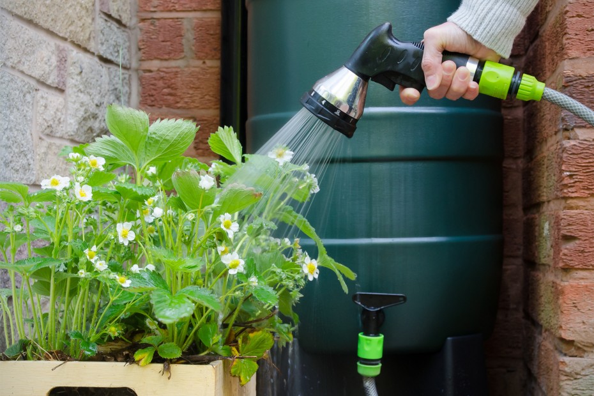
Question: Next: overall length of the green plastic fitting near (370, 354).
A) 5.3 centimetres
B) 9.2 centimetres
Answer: A)

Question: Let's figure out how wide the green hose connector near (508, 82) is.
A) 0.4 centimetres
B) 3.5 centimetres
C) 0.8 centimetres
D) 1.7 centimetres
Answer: B)

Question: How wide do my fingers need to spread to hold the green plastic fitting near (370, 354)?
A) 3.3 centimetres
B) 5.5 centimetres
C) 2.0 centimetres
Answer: A)

